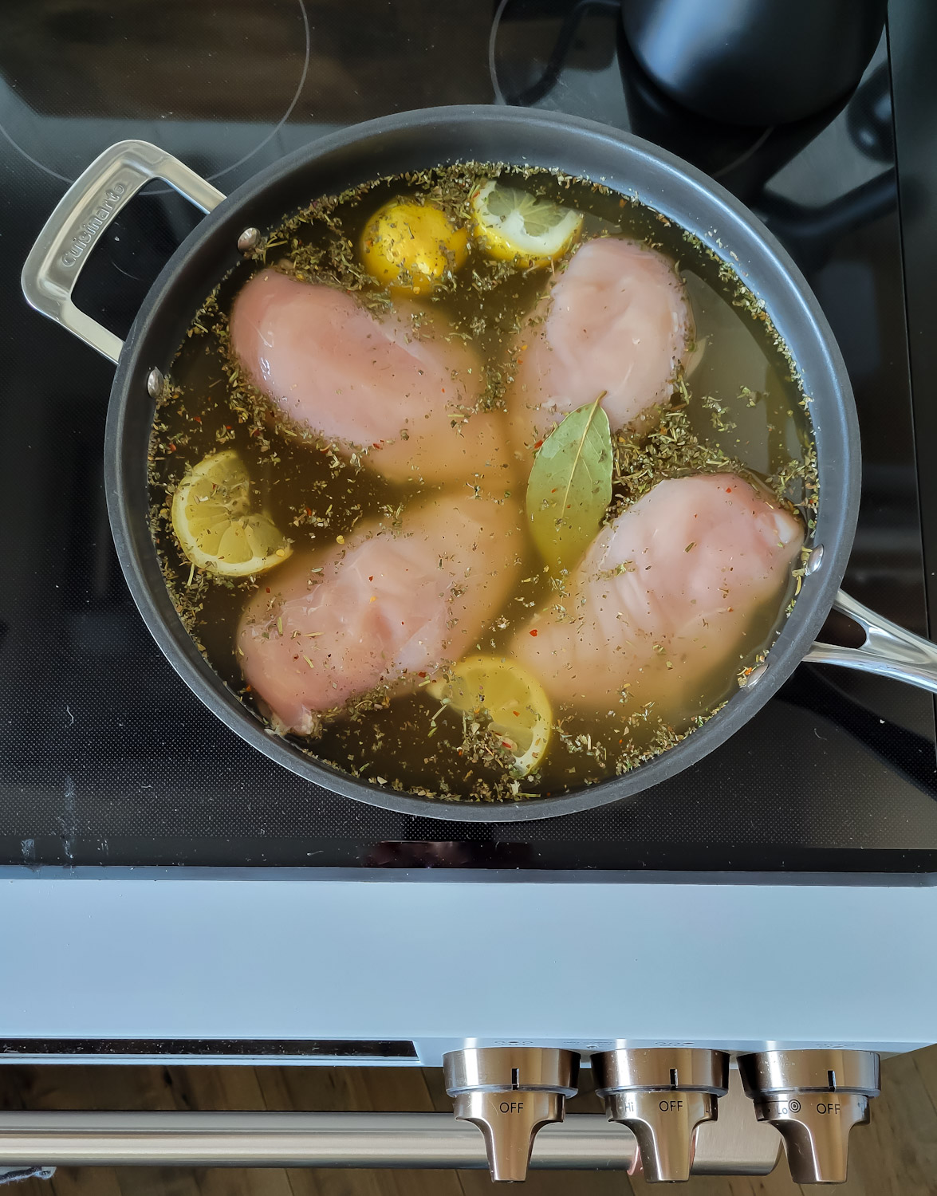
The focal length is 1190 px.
the pan rim further than 20 centimeters from cam
Yes or no? Answer: Yes.
How far off is the helper handle on pan near (91, 222) from whoever took this picture, in cm? Use a full sentence. Answer: From the lens, the helper handle on pan near (91, 222) is about 48.1 centimeters away.
Is the raw chicken breast near (667, 598) less than 110 centimeters out from the lens? Yes or no? Answer: Yes.
Depth reading at the spot at (723, 136), in cm? Use a full sentence. Answer: The estimated depth of the spot at (723, 136) from the camera is 53.3 centimeters.
Depth estimate for the lemon slice near (224, 521), please. (Unit: cm) Use a full sentence. Answer: In camera coordinates, the lemon slice near (224, 521) has a depth of 51.2 centimeters.
Estimate the distance from the camera to the spot at (589, 769). (Unit: cm) Use a full sentence. Answer: From the viewpoint of this photo, the spot at (589, 769) is 51.3 centimeters away.
the depth at the spot at (443, 903), in cm? Use a full sentence. Answer: From the lens, the spot at (443, 903) is about 46.3 centimeters away.
